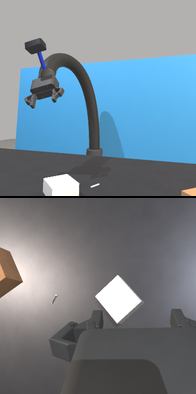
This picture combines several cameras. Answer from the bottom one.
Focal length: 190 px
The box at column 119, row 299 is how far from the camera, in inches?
15.3 inches
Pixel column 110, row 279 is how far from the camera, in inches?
17.3 inches
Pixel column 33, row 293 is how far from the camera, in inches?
20.4 inches
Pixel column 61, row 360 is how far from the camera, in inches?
18.2 inches
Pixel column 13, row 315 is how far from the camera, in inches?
21.0 inches
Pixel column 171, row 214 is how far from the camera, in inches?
15.8 inches
